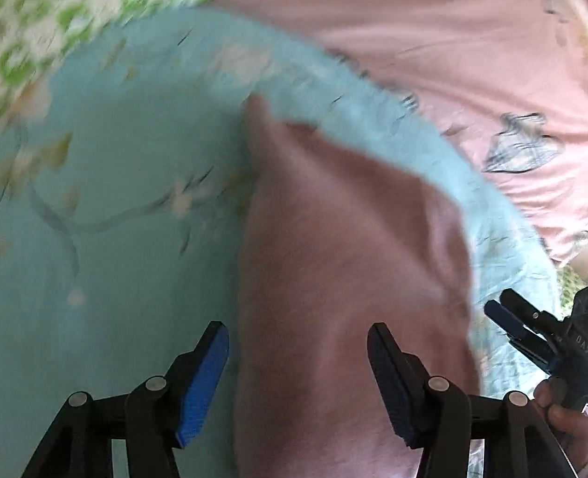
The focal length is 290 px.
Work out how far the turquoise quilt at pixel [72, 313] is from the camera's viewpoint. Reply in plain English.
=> The turquoise quilt at pixel [72, 313] sits about 151 mm away.
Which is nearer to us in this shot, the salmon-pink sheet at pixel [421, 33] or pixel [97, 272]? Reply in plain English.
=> Closer: pixel [97, 272]
